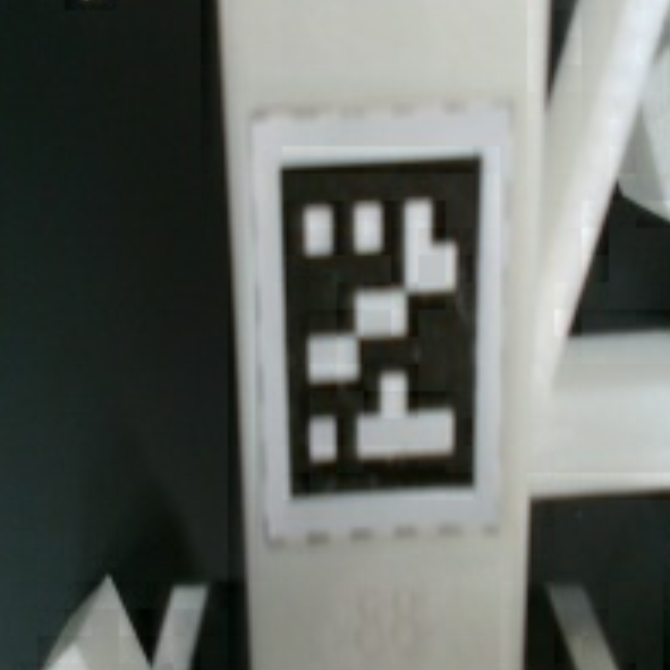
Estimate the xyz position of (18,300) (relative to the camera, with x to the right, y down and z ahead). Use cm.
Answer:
(-12.4, -0.8, 21.4)

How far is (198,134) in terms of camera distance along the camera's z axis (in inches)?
8.06

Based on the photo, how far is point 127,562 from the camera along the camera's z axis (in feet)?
0.742

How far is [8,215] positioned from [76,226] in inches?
1.03

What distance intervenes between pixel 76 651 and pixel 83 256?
8.3 centimetres

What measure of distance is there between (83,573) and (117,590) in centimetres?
1.4

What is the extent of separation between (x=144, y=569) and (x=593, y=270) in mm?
194

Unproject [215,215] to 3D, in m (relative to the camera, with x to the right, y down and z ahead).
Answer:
(-0.046, -0.026, 0.208)

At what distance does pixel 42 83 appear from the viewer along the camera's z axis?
0.204m

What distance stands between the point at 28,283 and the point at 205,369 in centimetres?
7.1

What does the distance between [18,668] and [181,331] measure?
112mm

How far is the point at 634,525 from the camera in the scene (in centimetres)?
22.1

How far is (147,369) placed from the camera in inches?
8.51

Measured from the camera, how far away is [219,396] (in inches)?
8.55

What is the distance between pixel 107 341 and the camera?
215 mm

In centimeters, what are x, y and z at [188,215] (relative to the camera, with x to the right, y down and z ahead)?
(-5.7, -2.6, 20.9)

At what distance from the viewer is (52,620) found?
0.754 feet

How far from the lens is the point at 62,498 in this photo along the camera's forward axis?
0.731 feet
